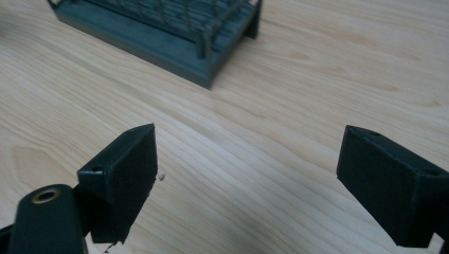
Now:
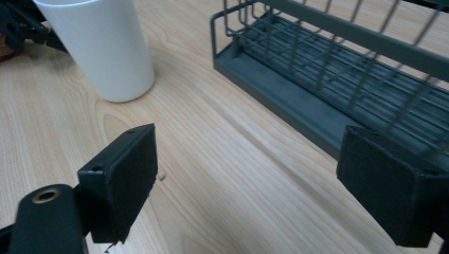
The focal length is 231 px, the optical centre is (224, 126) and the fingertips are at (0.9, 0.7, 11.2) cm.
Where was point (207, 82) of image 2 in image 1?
[50, 32]
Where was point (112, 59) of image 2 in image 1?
out of view
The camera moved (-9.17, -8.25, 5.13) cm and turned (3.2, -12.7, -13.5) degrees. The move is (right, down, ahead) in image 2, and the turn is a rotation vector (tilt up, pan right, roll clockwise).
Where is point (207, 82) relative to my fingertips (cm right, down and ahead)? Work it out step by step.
Same point in image 1: (50, 32)
Lens distortion: small
With the camera's turn undone = (50, 32) rotated by (-3.2, 12.7, 13.5) degrees = (143, 29)
Shift in x = 143 - 207 = -64 px
Pixels from centre = 143 - 224 = -81 px
Depth = (focal length * move right - pixels from centre * move ahead) / shift = (231 * (-9.17) - (-81) * 5.13) / (-64) = (-2118.27 - (-415.53)) / (-64) = -1702.74 / (-64) = 26.6 cm
Right of the camera = (x - centre x) * depth / focal length = (207 - 224) * 26.6 / 231 = -2.0 cm
Down from the camera = (y - centre y) * depth / focal length = (82 - 126) * 26.6 / 231 = -5.1 cm
From the fingertips = (right, down, depth) - fingertips = (-2.0, -5.1, 26.6) - (0.9, 0.7, 11.2) = (-2.9, -5.8, 15.4) cm
Between the fingers? no
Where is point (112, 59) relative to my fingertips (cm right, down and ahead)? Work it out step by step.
Same point in image 1: out of view, so can't triangulate
Depth by eye ~ 20.3 cm
Right of the camera = (x - centre x) * depth / focal length = (112 - 224) * 20.3 / 231 = -9.8 cm
Down from the camera = (y - centre y) * depth / focal length = (59 - 126) * 20.3 / 231 = -5.9 cm
From the fingertips = (right, down, depth) - fingertips = (-9.8, -5.9, 20.3) - (0.9, 0.7, 11.2) = (-10.7, -6.6, 9.1) cm
Between the fingers? no
